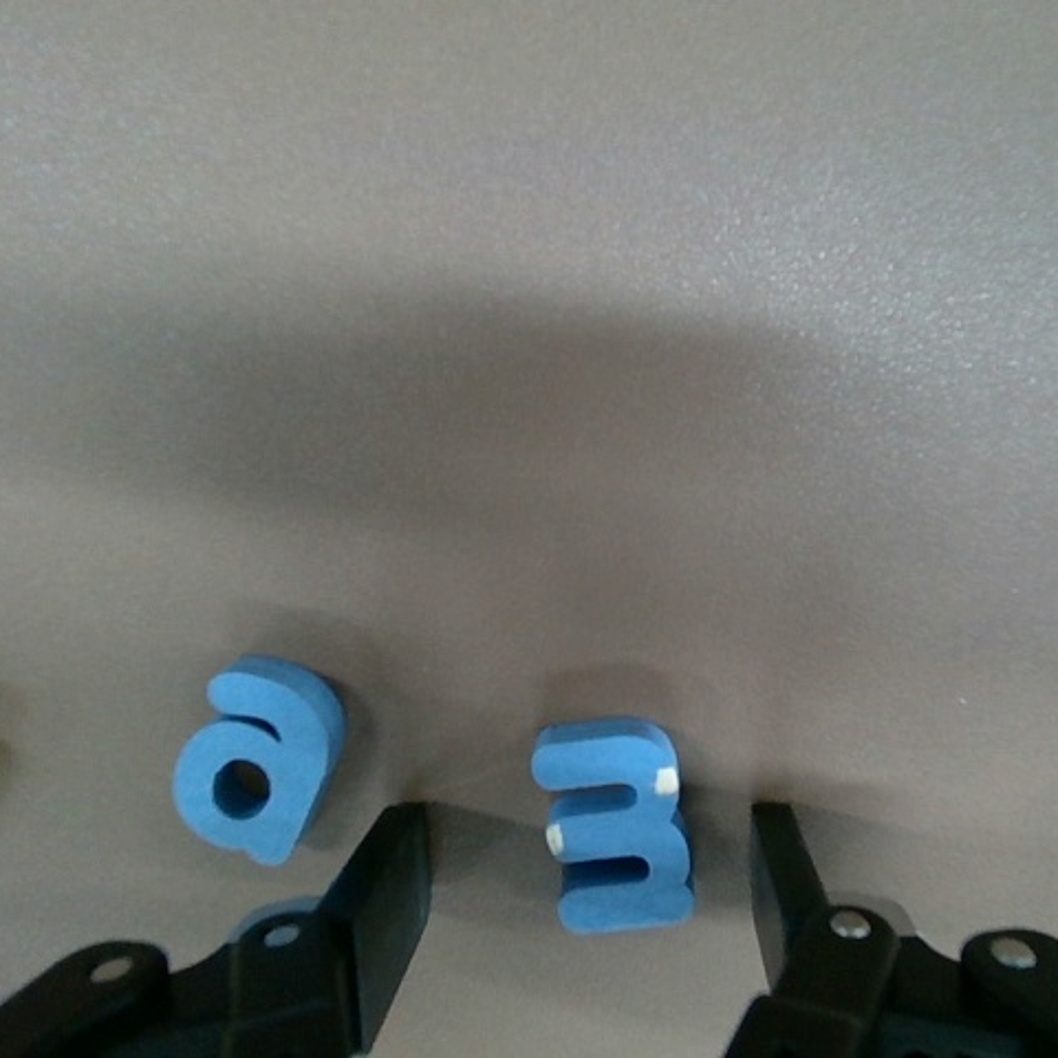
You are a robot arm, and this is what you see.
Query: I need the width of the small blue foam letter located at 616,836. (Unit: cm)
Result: To grasp the small blue foam letter located at 616,836, the gripper must open about 2.3 cm.
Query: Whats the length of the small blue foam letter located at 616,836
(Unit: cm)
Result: At its longest, the small blue foam letter located at 616,836 measures roughly 3.7 cm.
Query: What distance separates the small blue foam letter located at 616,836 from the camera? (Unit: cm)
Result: Measured from the camera, the small blue foam letter located at 616,836 is 14.3 cm away.
